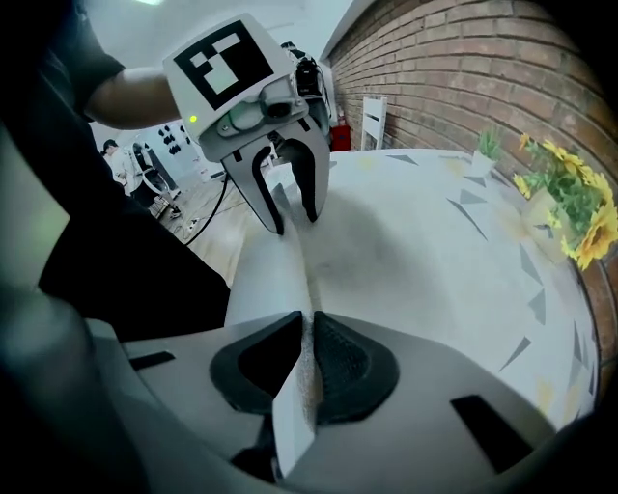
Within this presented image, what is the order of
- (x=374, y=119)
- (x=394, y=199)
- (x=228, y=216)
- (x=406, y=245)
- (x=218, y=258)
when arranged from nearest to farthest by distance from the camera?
(x=406, y=245) → (x=394, y=199) → (x=374, y=119) → (x=218, y=258) → (x=228, y=216)

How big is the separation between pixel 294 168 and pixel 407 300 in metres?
0.192

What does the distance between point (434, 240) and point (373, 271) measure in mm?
89

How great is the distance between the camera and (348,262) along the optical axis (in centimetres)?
15.0

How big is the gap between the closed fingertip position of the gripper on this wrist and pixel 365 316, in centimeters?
6.3

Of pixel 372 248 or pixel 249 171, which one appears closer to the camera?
pixel 249 171

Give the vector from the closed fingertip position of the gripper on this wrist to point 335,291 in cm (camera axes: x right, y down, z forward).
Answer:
(3.1, -0.6, 3.2)

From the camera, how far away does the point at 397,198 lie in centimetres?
19.4

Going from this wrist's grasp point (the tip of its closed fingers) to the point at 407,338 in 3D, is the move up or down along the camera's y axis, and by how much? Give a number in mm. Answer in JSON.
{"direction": "down", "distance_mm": 36}

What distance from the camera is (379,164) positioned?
26.3 centimetres

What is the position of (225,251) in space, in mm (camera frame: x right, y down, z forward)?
(-789, 69, 1240)

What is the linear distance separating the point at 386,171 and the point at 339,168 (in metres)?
0.094

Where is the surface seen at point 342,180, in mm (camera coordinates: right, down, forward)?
(56, -112, 245)

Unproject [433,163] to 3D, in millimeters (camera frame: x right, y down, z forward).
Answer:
(272, -179, 243)

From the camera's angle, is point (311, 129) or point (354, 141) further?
point (354, 141)

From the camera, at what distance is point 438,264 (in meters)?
0.124

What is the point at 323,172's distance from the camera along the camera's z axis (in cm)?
14.7

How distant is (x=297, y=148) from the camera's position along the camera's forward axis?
0.445 ft

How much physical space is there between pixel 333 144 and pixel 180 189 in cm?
365.5

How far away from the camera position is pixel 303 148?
0.133 metres

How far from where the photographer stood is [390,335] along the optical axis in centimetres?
11.3

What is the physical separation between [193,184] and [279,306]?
4037mm

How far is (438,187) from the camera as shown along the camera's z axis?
0.637 ft

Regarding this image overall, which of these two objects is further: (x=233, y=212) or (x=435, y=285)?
(x=233, y=212)

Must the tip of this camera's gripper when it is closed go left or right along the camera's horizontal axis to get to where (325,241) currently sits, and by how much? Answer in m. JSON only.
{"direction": "right", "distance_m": 0.025}

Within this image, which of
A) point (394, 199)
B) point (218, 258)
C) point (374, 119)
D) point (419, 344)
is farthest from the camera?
point (218, 258)

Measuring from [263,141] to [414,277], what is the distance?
0.635 ft
